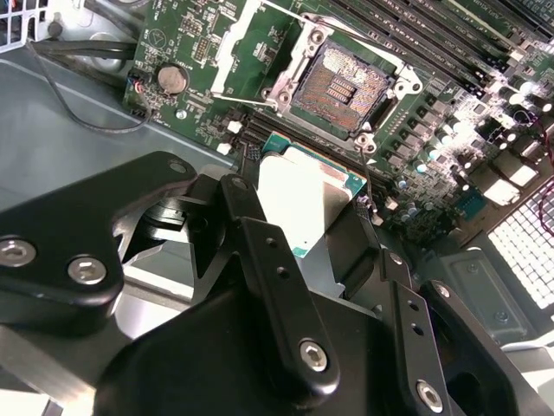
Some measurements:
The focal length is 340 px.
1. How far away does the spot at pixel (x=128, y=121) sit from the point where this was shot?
25.8 cm
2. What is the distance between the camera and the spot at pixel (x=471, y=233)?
29.5 cm
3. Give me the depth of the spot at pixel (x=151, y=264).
16.5 cm
